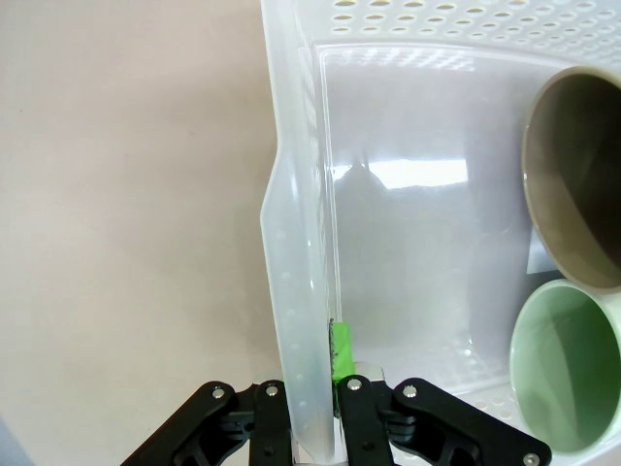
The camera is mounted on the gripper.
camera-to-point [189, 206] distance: 16 cm
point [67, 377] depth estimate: 18 cm
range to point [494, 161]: 16 cm
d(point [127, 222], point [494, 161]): 18 cm
